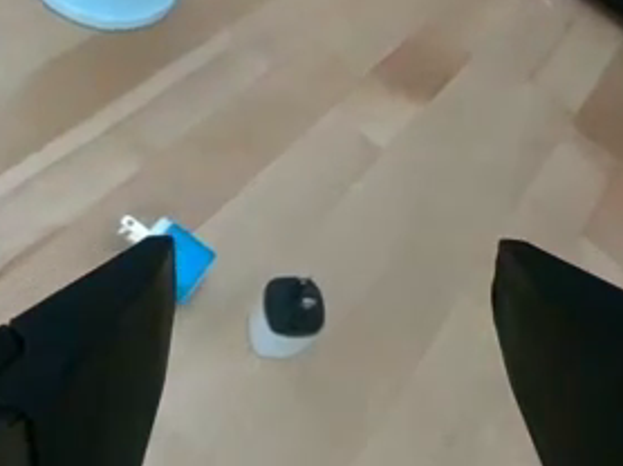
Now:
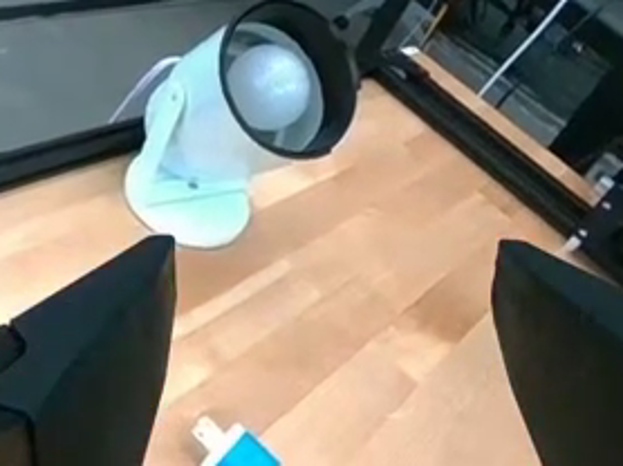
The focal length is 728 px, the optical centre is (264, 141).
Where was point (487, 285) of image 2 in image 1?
[467, 35]
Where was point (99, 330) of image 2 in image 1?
on the gripper
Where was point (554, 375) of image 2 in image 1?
on the gripper
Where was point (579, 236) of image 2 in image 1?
out of view
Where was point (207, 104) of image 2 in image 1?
out of view
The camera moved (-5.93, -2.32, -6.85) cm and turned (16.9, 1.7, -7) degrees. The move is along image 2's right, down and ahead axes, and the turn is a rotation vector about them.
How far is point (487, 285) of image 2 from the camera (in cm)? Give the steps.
Same point in image 1: (467, 35)
Lens distortion: small
Corrected for the turn = (467, 35) rotated by (-16.9, -1.7, 7) degrees = (443, 275)
Parallax in x = 443 − 487 = -44 px
Pixels from centre = 443 − 264 = 179 px
Depth = (focal length × move right − pixels from centre × move ahead) ÷ parallax = (728 × (-5.93) − 179 × (-6.85)) ÷ (-44) = (-4317.04 − (-1226.15)) ÷ (-44) = -3090.89 ÷ (-44) = 70.2 cm
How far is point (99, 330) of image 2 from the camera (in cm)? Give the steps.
Same point in image 1: it moves with the camera, so can't triangulate
Estimated depth ≈ 7.3 cm
